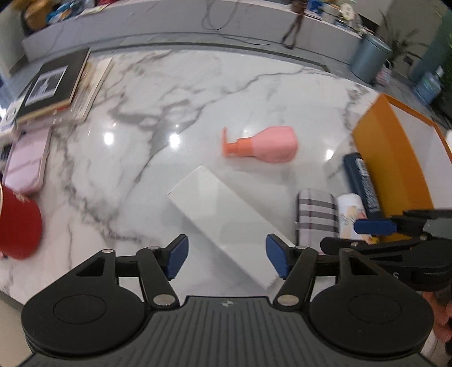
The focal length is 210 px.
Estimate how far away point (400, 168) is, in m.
0.233
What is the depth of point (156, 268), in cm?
8.0
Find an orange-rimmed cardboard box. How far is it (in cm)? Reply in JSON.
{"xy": [404, 149], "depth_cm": 22.3}
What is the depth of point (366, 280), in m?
0.061
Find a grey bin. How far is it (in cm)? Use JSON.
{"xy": [372, 54], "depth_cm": 108.8}
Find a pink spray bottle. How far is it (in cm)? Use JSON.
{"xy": [275, 144], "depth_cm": 27.0}
